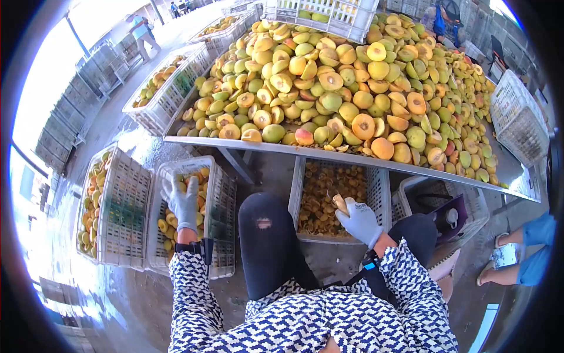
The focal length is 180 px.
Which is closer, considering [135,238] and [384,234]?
[384,234]

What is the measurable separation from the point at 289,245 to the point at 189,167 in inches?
24.39

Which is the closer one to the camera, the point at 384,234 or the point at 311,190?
the point at 384,234

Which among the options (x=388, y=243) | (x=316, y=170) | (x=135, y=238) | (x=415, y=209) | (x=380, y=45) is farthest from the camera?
(x=316, y=170)

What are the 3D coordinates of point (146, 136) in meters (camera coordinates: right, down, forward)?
(-1.209, -0.324, 1.195)

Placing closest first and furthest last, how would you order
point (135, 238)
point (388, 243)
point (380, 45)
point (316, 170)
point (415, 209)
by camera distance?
point (388, 243) < point (380, 45) < point (135, 238) < point (415, 209) < point (316, 170)

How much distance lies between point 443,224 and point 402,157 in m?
0.496

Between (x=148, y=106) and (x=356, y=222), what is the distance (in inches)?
33.22

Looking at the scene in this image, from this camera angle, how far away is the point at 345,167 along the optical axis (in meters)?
0.877

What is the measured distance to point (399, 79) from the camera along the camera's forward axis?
1.293 feet

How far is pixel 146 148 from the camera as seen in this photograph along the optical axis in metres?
1.165

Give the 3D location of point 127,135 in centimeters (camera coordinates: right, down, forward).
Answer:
(-164.8, -40.5, 129.9)

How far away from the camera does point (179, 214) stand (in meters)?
0.361

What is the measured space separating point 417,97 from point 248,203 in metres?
0.573

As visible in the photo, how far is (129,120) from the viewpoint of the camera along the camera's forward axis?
140.7 cm

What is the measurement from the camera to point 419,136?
40.1cm

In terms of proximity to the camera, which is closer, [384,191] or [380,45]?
[380,45]

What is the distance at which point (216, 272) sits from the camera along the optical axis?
1.953 ft

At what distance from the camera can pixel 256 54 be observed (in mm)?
514

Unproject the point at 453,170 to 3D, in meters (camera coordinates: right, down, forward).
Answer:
(0.555, -0.013, 0.404)

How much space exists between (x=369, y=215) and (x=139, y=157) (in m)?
1.636

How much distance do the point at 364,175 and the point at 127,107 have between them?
1.318m

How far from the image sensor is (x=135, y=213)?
1.862ft
